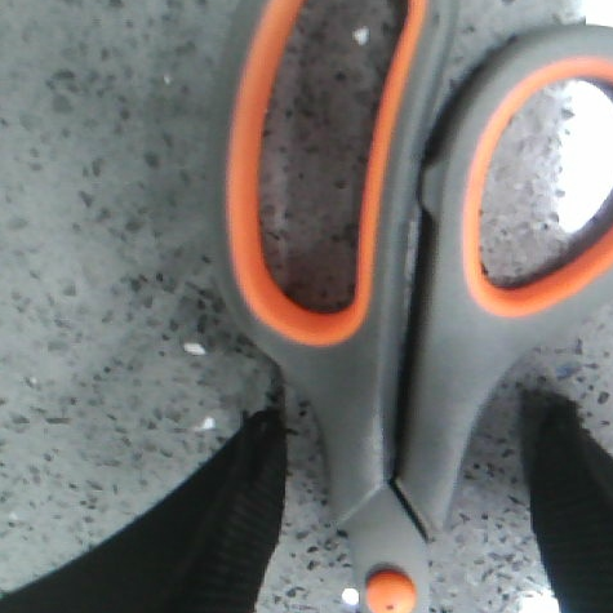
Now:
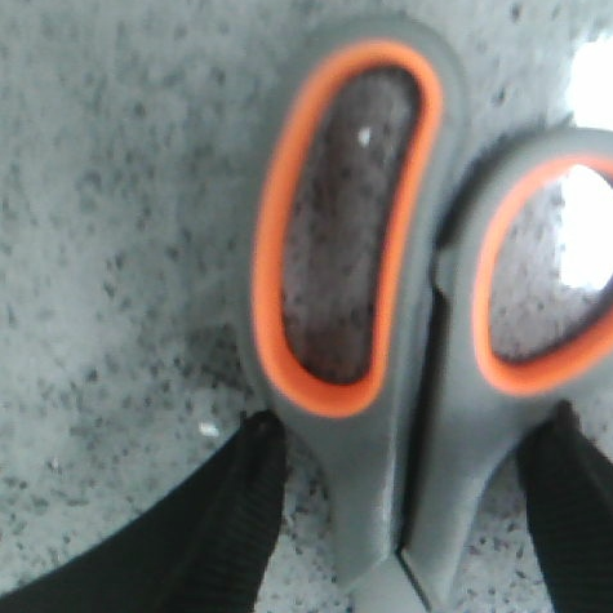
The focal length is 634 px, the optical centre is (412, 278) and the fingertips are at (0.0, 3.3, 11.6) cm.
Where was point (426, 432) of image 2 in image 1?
[417, 358]
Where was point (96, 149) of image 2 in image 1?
[69, 43]
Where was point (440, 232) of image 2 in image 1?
[428, 145]
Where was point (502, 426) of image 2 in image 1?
[496, 350]
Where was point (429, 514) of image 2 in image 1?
[421, 441]
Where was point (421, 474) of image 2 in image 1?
[412, 400]
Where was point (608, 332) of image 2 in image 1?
out of view
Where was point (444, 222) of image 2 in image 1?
[432, 133]
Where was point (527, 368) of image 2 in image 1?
[523, 290]
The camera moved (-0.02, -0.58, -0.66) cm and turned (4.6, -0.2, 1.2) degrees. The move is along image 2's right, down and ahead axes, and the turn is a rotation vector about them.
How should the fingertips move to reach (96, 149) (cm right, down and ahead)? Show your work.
In image 1: (69, 43)
Lens distortion: small
With the camera's turn undone = (69, 43) rotated by (-4.6, 0.2, -1.2) degrees = (76, 107)
Parallax in y = 107 - 149 = -42 px
Pixels from centre = 107 - 278 = -171 px
Depth = (focal length * move down - pixels from centre * move ahead) / parallax = (634 * (-0.58) - (-171) * (-0.66)) / (-42) = (-367.72 - 112.86) / (-42) = -480.58 / (-42) = 11.4 cm
Right of the camera = (x - centre x) * depth / focal length = (96 - 412) * 11.4 / 634 = -5.7 cm
Down from the camera = (y - centre y) * depth / focal length = (149 - 278) * 11.4 / 634 = -2.3 cm
From the fingertips = (right, down, depth) - fingertips = (-5.7, -2.3, 11.4) - (0.0, 3.3, 11.6) = (-5.7, -5.6, -0.2) cm
Between the fingers? no
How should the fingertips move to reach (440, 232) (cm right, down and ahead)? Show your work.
In image 1: (428, 145)
Lens distortion: small
With the camera's turn undone = (428, 145) rotated by (-4.6, 0.2, -1.2) degrees = (428, 197)
Parallax in y = 197 - 232 = -35 px
Pixels from centre = 197 - 278 = -81 px
Depth = (focal length * move down - pixels from centre * move ahead) / parallax = (634 * (-0.58) - (-81) * (-0.66)) / (-35) = (-367.72 - 53.46) / (-35) = -421.18 / (-35) = 12.0 cm
Right of the camera = (x - centre x) * depth / focal length = (440 - 412) * 12.0 / 634 = 0.5 cm
Down from the camera = (y - centre y) * depth / focal length = (232 - 278) * 12.0 / 634 = -0.9 cm
From the fingertips = (right, down, depth) - fingertips = (0.5, -0.9, 12.0) - (0.0, 3.3, 11.6) = (0.5, -4.2, 0.4) cm
Between the fingers? no
